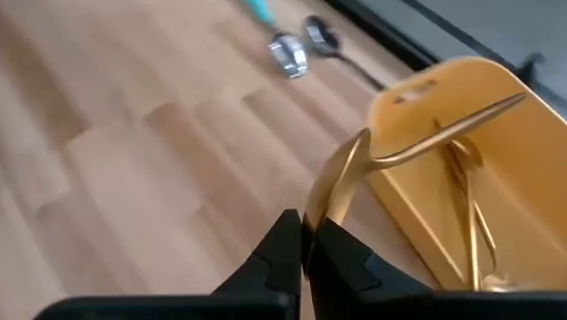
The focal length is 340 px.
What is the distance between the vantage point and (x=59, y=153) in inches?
12.28

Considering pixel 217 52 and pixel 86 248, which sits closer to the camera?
pixel 86 248

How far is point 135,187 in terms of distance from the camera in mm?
302

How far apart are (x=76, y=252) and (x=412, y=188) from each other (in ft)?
0.98

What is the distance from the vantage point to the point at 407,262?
28.4 centimetres

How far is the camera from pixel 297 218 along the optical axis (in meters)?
0.10

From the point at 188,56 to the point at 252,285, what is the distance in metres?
0.37

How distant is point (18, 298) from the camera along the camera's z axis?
0.821 ft

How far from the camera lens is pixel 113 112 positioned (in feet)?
1.11

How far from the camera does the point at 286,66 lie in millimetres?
382

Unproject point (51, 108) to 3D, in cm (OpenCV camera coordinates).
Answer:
(-23.7, -5.2, 33.6)

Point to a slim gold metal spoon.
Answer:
[352,170]

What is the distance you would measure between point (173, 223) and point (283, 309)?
27.3 cm

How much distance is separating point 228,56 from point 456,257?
30.6cm

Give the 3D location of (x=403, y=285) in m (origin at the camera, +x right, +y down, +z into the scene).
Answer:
(0.021, 0.022, 0.061)

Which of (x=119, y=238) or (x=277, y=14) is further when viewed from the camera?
(x=277, y=14)

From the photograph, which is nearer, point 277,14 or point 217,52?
point 217,52

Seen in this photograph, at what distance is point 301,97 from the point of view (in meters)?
0.36
